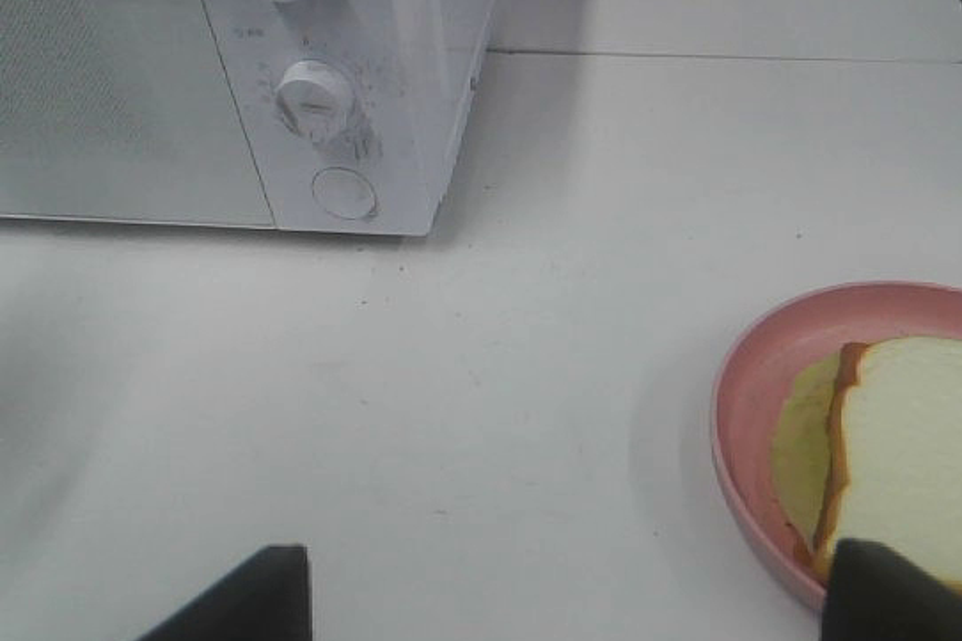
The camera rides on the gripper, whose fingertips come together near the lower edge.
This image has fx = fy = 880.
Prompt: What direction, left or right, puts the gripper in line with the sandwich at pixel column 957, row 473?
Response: right

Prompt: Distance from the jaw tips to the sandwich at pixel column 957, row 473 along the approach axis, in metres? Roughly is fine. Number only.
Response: 0.23

